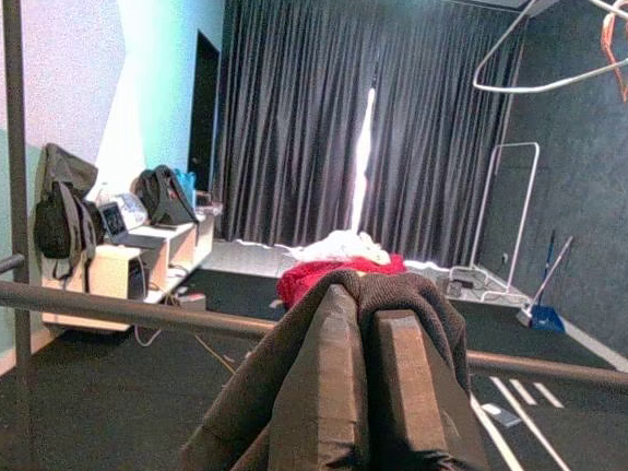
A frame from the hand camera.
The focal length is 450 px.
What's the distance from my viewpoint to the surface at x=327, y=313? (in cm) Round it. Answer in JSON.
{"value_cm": 8}
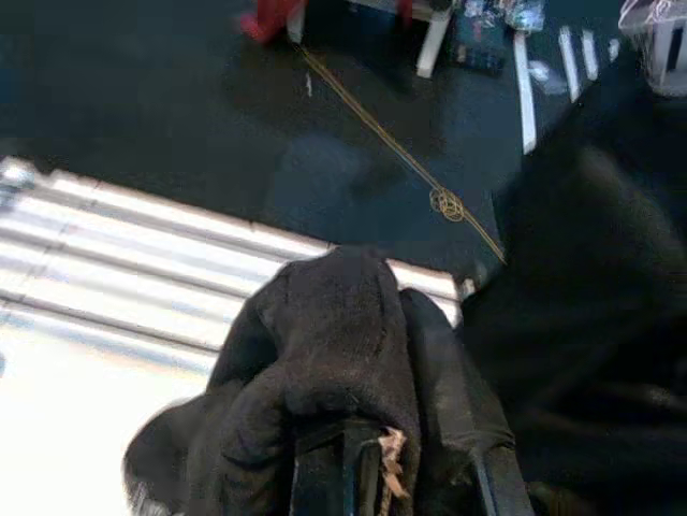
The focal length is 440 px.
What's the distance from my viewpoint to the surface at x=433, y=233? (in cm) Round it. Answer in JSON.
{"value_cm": 102}
